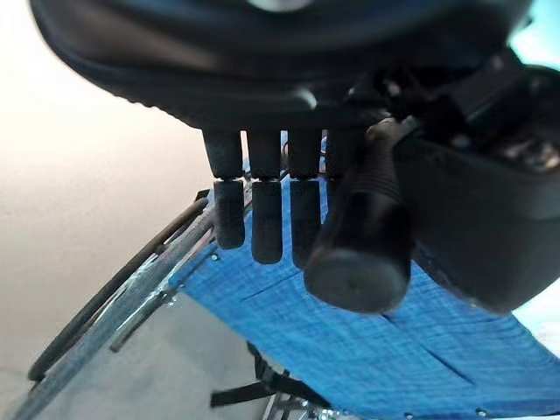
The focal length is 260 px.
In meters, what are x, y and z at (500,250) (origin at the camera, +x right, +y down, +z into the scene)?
(0.048, 0.007, 0.061)

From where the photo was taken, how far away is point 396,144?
0.220 ft

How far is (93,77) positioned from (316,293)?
0.249 ft

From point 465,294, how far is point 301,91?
6.8 cm

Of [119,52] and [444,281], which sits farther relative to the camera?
[444,281]

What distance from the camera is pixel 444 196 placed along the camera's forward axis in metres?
0.065

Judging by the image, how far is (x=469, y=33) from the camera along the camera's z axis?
0.162 feet

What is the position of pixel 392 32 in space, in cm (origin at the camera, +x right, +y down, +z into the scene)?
(1.9, -3.5, 5.0)

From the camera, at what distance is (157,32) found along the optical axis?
5.1cm

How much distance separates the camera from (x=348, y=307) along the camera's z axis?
0.235 ft

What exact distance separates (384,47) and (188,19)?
0.038 metres

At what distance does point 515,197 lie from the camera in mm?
54

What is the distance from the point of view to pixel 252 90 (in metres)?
0.065

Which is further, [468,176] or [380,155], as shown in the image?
[380,155]

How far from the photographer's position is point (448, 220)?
0.067 meters

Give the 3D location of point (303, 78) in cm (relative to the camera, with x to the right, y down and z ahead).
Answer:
(0.2, -3.3, 6.1)

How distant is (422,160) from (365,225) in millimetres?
21

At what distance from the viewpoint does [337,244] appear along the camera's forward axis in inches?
2.65

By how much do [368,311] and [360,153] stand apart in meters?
0.053
